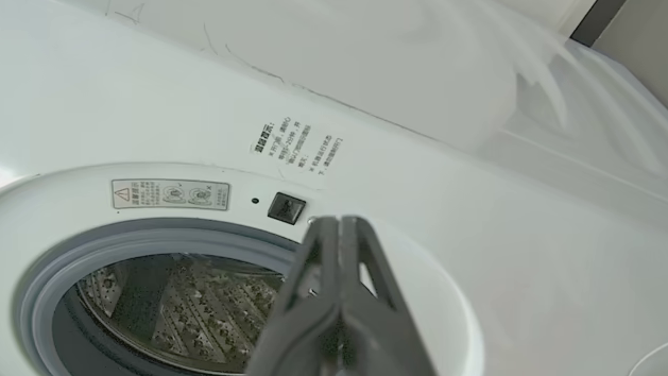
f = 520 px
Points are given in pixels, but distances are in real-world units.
Input: Length of the straight line joining the point at (508, 173) and the point at (168, 278)?
Output: Taking depth into account, the point at (508, 173) and the point at (168, 278) are 22.2 inches apart.
Input: Length of the straight line joining the point at (422, 127) and the point at (544, 203)?
Output: Taking depth into account, the point at (422, 127) and the point at (544, 203) are 3.9 inches apart.
Input: Length of the straight line joining the point at (578, 137) and the point at (415, 249)?
Output: Taking depth into account, the point at (578, 137) and the point at (415, 249) are 7.2 inches apart.
